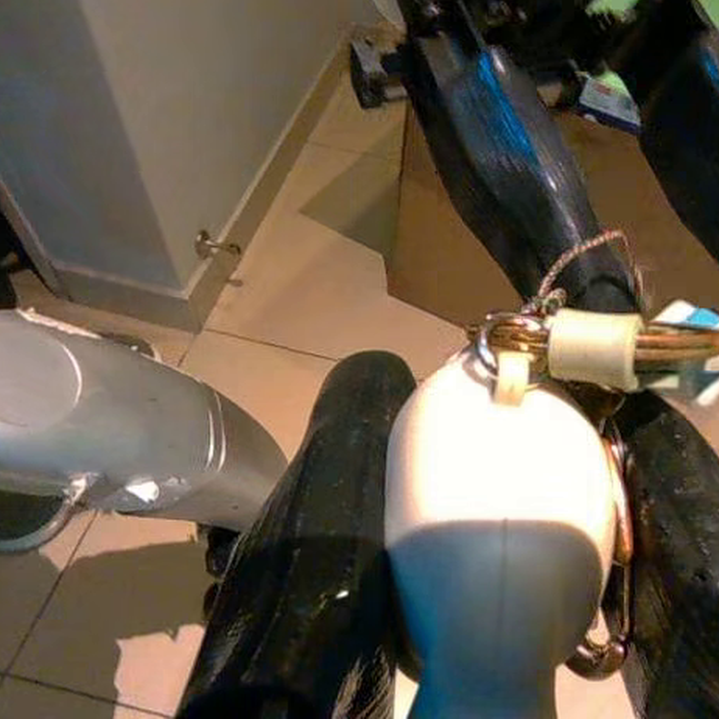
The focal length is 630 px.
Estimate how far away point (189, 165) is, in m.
0.88
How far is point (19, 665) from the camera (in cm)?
75.8
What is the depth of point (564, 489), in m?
0.06
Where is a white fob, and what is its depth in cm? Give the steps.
Position in the image: (501, 520)
Opposite edges: (386, 533), (613, 533)
Apparent size = 613 - 386 = 227 px
Actual size ≈ 2.4 cm
Depth = focal length × actual size / apparent size = 630 × 2.4 / 227 = 6.7 cm
